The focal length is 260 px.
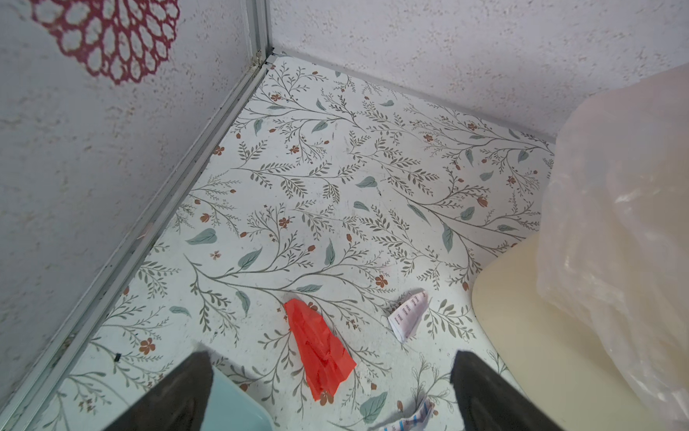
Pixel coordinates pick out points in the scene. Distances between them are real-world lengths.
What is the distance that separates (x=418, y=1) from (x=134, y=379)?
0.580 metres

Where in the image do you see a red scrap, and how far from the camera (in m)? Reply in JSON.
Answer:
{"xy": [318, 349], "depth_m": 0.263}

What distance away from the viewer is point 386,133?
17.03 inches

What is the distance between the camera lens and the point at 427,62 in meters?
0.479

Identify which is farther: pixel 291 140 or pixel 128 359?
pixel 291 140

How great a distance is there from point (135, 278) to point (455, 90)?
57.1cm

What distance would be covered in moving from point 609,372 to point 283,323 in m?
0.265

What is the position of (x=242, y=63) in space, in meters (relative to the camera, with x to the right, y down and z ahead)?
(-0.197, -0.274, 0.499)

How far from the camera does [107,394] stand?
0.226 metres

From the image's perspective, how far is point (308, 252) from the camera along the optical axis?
1.046ft

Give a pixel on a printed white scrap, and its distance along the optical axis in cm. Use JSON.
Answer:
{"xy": [407, 314], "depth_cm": 29.6}

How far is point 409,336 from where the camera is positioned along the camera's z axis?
289 mm

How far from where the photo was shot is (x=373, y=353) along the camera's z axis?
28.0cm

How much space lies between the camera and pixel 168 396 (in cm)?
6.5

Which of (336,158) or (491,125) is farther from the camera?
(491,125)

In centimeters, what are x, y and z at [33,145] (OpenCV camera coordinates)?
(-27.1, -5.7, 21.4)

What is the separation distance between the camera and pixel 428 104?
48.1 centimetres

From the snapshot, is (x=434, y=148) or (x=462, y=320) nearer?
(x=462, y=320)

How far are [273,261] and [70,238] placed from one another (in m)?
0.215
